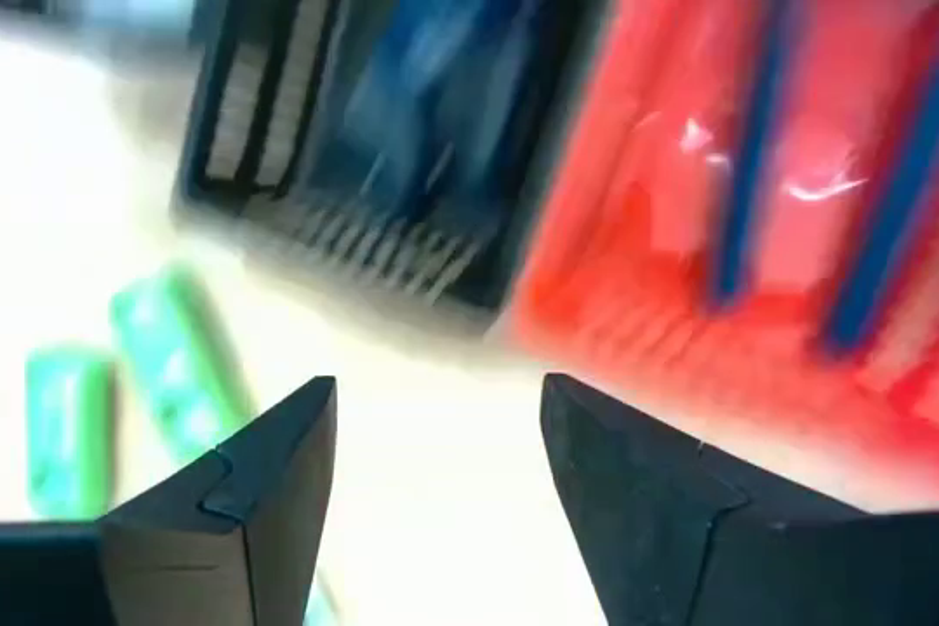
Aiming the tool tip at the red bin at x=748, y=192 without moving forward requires 10 centimeters to the right and 3 centimeters up.
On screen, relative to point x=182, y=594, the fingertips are higher.
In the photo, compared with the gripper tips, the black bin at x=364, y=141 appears higher.
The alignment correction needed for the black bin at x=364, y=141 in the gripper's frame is 2 centimeters to the left and 4 centimeters up.
